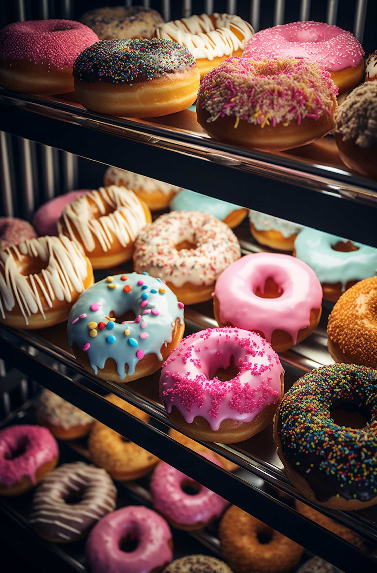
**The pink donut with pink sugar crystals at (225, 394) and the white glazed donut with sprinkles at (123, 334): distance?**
approximately 10.5 cm

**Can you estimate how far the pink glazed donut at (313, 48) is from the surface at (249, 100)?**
approximately 10.5 cm

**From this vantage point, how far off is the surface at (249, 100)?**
approximately 44.9 cm

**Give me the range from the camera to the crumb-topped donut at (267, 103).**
approximately 44.5 cm

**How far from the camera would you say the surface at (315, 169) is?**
approximately 43.1 cm

